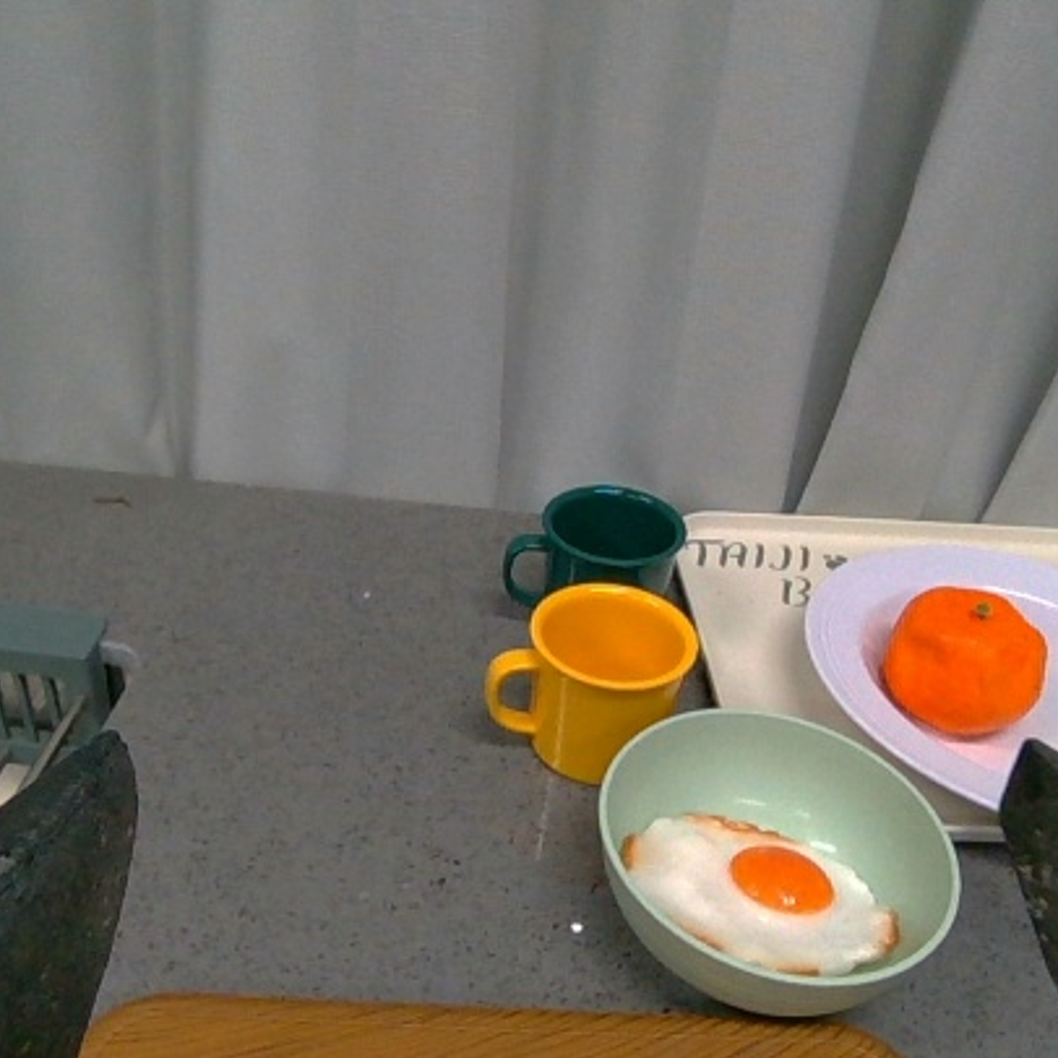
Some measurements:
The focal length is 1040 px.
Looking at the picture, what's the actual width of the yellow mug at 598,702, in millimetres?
roughly 92 millimetres
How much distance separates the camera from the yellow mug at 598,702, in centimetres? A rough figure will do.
Around 46 centimetres.
